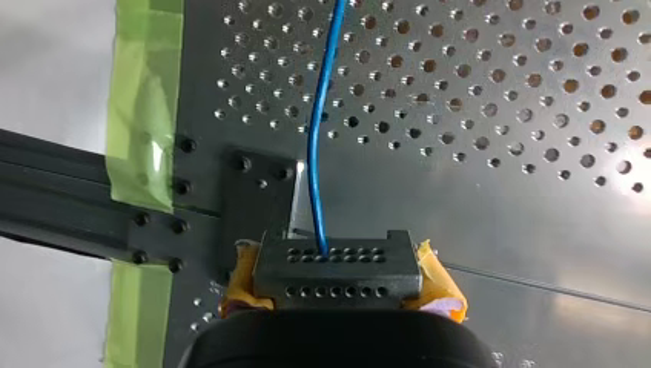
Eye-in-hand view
Query: What's the as-the-crow-flies distance from the point at (347,114) to the point at (622,299) (cm)? A rough figure will do. Reply in plain English.
Result: Just about 20 cm.
Query: What's the as-the-crow-flies distance from the point at (501,236) to the point at (556,287) (cm)? A rough figure will do. Reply in plain English.
Result: Just about 5 cm.
Query: What's the as-the-crow-flies distance from the point at (421,197) to the point at (624,175) (cm)? A rough figure will do. Reply in plain English.
Result: Just about 11 cm.
Query: What's the depth to the point at (539,154) (cm)? A rough figure will do. Reply in plain English.
Result: Looks like 27 cm.
Query: Compute the depth of the point at (347,114) in camera coordinates. (Unit: cm) A rough figure will do. Reply in plain English.
Result: Close to 29 cm.
Query: What depth would a depth sensor at the camera report for the point at (622,299) (cm)? A rough figure will do. Reply in plain English.
Result: I'd say 28 cm.
Query: Let me know whether the point at (556,287) is farther from the camera than 60 cm. Return a boolean.
Result: False
